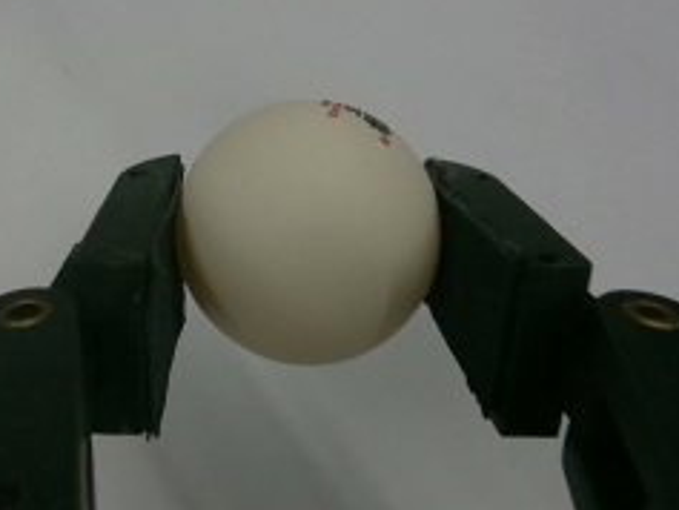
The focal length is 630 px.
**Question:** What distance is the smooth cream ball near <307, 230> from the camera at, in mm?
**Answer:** ~73 mm

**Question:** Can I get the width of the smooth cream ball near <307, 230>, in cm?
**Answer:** ~3.5 cm

